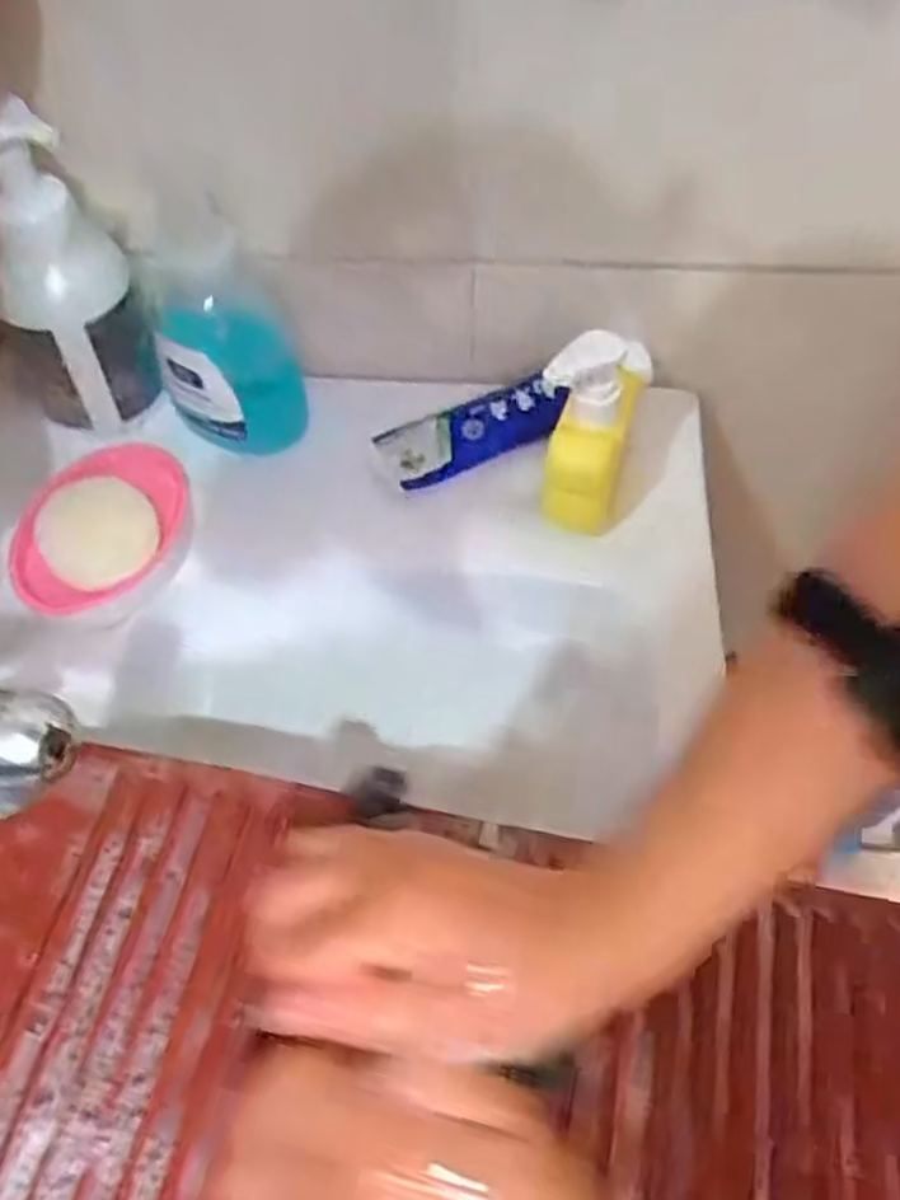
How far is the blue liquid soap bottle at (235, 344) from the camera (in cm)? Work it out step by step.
Opposite edges: (171, 204), (270, 455)
Actual span ≈ 16.4 cm
Span in the image = √((270 - 171)² + (455 - 204)²) = 270 px
Focal length ≈ 930 px
Distance from the camera = focal length × actual span / span in the image = 930 × 16.4 / 270 = 56.5 cm
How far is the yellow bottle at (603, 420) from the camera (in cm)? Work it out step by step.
Opposite edges: (613, 332), (559, 527)
Actual span ≈ 11.1 cm
Span in the image = √((613 - 559)² + (527 - 332)²) = 202 px
Distance from the camera = focal length × actual span / span in the image = 930 × 11.1 / 202 = 51.1 cm
